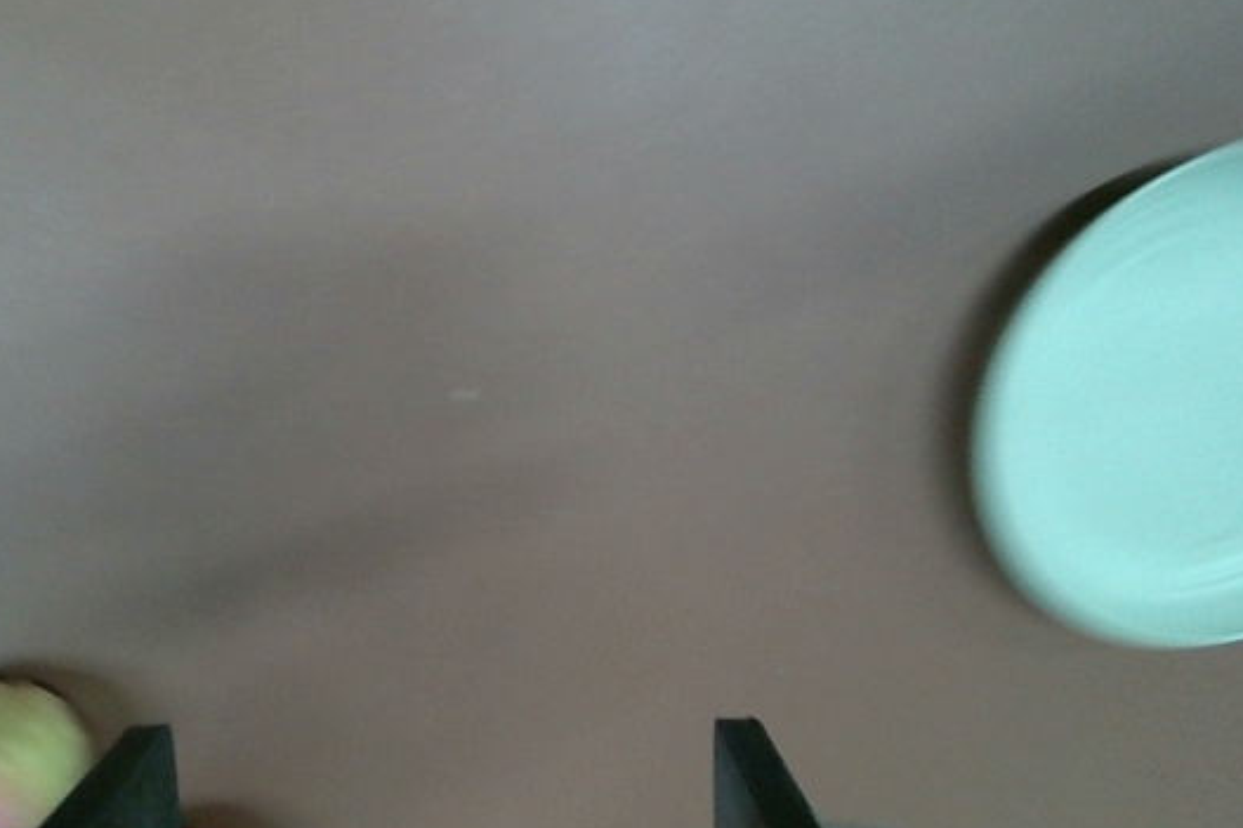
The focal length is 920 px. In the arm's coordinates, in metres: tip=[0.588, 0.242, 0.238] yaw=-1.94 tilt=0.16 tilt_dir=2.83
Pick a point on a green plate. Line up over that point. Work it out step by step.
Green plate: pixel (1135, 425)
Spot straight below the gripper: (470, 393)
Gap right in the image ~ 0.299 m
Gap up in the image ~ -0.019 m
Image right, in the arm's axes = (cos(yaw), sin(yaw)) = (cos(-1.94), sin(-1.94)) = (-0.361, -0.933)
Image up, in the arm's axes = (-sin(yaw), cos(yaw)) = (0.933, -0.361)
Move = gap right * image right + gap up * image up = 0.299 * (-0.361, -0.933) + (-0.019) * (0.933, -0.361) = (-0.126, -0.272) m
New position = tip + move = (0.588, 0.242) + (-0.126, -0.272) = (0.462, -0.030) m
Length of the move = sqrt((-0.126)**2 + (-0.272)**2) = 0.300 m
Lined up before the move (within 0.02 m)? 0.300 >= 0.02, so no
